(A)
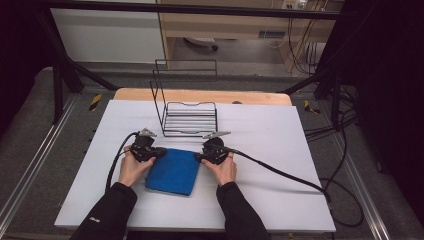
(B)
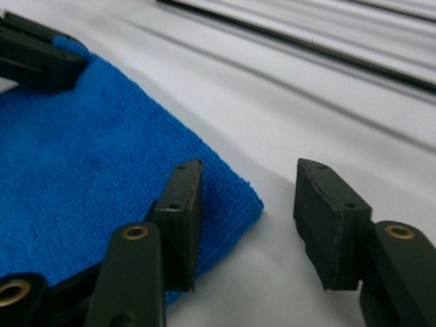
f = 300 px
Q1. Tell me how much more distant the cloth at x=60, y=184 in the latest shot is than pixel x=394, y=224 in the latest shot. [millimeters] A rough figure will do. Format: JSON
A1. {"value_mm": 55}

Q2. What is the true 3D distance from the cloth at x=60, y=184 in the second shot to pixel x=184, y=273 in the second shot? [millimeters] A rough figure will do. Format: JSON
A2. {"value_mm": 79}

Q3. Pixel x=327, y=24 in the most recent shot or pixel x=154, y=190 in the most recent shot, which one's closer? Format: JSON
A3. {"value": "pixel x=154, y=190 in the most recent shot"}

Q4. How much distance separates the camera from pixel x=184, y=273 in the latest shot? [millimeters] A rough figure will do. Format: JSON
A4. {"value_mm": 72}

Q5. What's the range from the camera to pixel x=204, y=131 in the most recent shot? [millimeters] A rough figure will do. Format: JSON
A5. {"value_mm": 140}

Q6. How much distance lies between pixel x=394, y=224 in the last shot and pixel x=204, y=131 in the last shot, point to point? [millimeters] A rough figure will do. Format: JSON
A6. {"value_mm": 91}

